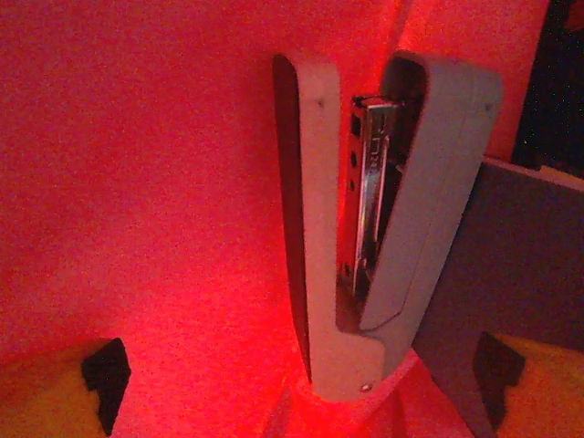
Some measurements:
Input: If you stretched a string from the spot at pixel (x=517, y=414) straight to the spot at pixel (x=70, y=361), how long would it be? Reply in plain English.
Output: About 96mm apart.
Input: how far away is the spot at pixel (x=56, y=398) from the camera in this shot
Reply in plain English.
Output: It's about 68mm away.
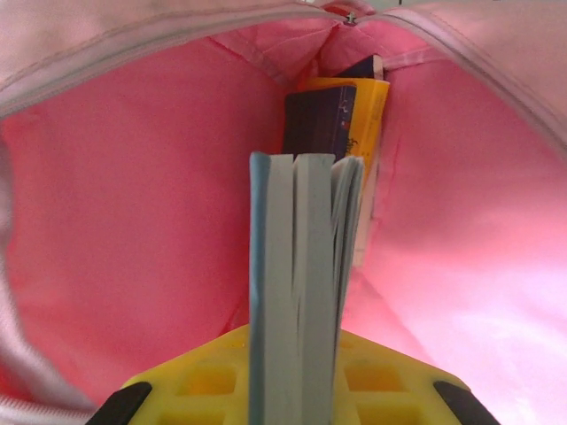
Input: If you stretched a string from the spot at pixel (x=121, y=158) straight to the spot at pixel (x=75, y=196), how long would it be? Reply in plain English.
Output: About 35mm apart.
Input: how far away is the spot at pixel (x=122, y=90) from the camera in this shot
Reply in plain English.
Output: It's about 206mm away.
